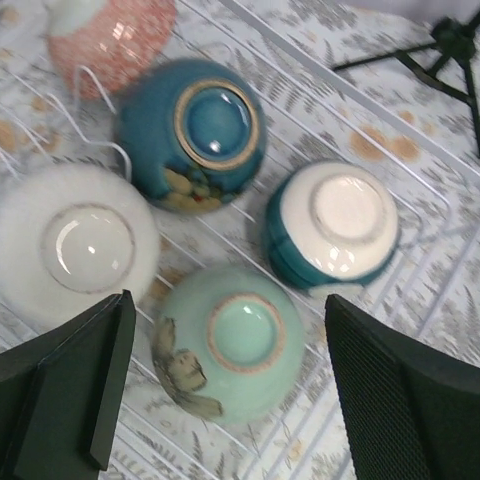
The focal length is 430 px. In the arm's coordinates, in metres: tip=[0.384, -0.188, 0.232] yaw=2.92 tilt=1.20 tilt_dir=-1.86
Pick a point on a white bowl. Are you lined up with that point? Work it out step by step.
White bowl: at (76, 244)
Spot straight below the gripper: (193, 340)
Offset right in the picture ≈ -0.073 m
Offset up in the picture ≈ 0.050 m
Picture right, in the arm's axes = (cos(yaw), sin(yaw)) = (cos(2.92), sin(2.92)) = (-0.976, 0.220)
Picture up, in the arm's axes = (-sin(yaw), cos(yaw)) = (-0.220, -0.976)
Move = offset right · picture right + offset up · picture up = -0.073 · (-0.976, 0.220) + 0.050 · (-0.220, -0.976) = (0.060, -0.065) m
New position = tip + move = (0.384, -0.188) + (0.060, -0.065) = (0.444, -0.253) m
Length of the move = √(0.060² + (-0.065)²) = 0.088 m
Lined up (within 0.02 m)? 0.088 ≥ 0.02, so no
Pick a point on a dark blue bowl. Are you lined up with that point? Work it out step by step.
Dark blue bowl: at (192, 130)
Spot straight below the gripper: (193, 340)
Offset right in the picture ≈ -0.009 m
Offset up in the picture ≈ 0.133 m
Picture right, in the arm's axes = (cos(yaw), sin(yaw)) = (cos(2.92), sin(2.92)) = (-0.976, 0.220)
Picture up, in the arm's axes = (-sin(yaw), cos(yaw)) = (-0.220, -0.976)
Move = offset right · picture right + offset up · picture up = -0.009 · (-0.976, 0.220) + 0.133 · (-0.220, -0.976) = (-0.020, -0.132) m
New position = tip + move = (0.384, -0.188) + (-0.020, -0.132) = (0.364, -0.320) m
Length of the move = √((-0.020)² + (-0.132)²) = 0.134 m
Lined up (within 0.02 m)? 0.134 ≥ 0.02, so no
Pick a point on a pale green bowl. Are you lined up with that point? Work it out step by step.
Pale green bowl: at (231, 341)
Spot straight below the gripper: (193, 340)
Offset right in the picture ≈ 0.023 m
Offset up in the picture ≈ -0.001 m
Picture right, in the arm's axes = (cos(yaw), sin(yaw)) = (cos(2.92), sin(2.92)) = (-0.976, 0.220)
Picture up, in the arm's axes = (-sin(yaw), cos(yaw)) = (-0.220, -0.976)
Move = offset right · picture right + offset up · picture up = 0.023 · (-0.976, 0.220) + (-0.001) · (-0.220, -0.976) = (-0.022, 0.006) m
New position = tip + move = (0.384, -0.188) + (-0.022, 0.006) = (0.362, -0.182) m
Length of the move = √((-0.022)² + 0.006²) = 0.023 m
Lined up (within 0.02 m)? 0.023 ≥ 0.02, so no
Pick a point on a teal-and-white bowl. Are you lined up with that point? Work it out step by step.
Teal-and-white bowl: at (334, 225)
Spot straight below the gripper: (193, 340)
Offset right in the picture ≈ 0.097 m
Offset up in the picture ≈ 0.081 m
Picture right, in the arm's axes = (cos(yaw), sin(yaw)) = (cos(2.92), sin(2.92)) = (-0.976, 0.220)
Picture up, in the arm's axes = (-sin(yaw), cos(yaw)) = (-0.220, -0.976)
Move = offset right · picture right + offset up · picture up = 0.097 · (-0.976, 0.220) + 0.081 · (-0.220, -0.976) = (-0.112, -0.058) m
New position = tip + move = (0.384, -0.188) + (-0.112, -0.058) = (0.272, -0.246) m
Length of the move = √((-0.112)² + (-0.058)²) = 0.126 m
Lined up (within 0.02 m)? 0.126 ≥ 0.02, so no
